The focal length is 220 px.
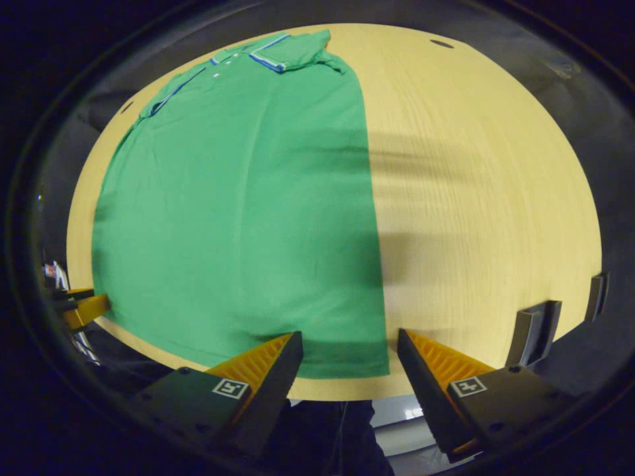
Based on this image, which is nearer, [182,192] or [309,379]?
[309,379]

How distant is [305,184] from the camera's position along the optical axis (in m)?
0.14

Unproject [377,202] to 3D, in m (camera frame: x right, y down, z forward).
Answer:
(0.040, -0.027, 0.137)

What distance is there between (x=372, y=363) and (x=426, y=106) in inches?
10.16

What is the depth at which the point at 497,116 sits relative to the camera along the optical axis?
13.5 cm

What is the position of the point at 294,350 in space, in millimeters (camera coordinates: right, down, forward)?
(-17, 80, 116)

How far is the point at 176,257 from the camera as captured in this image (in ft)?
0.49

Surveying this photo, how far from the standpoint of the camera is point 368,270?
0.13 m

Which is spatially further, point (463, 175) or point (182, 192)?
point (182, 192)

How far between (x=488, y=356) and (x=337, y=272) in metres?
0.16

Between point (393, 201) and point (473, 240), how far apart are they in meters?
0.07

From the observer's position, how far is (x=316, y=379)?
0.413ft

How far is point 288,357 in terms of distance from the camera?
0.11 meters

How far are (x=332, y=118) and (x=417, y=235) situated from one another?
129 mm

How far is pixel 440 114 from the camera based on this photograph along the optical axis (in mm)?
144

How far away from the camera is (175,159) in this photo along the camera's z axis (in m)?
0.17

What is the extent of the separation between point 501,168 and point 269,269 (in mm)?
219

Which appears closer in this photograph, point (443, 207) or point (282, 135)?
point (443, 207)

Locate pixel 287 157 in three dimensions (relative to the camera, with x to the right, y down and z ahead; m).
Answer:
(-0.025, -0.070, 0.151)

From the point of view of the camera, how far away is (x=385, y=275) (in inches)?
5.10

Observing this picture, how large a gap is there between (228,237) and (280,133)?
0.10 meters
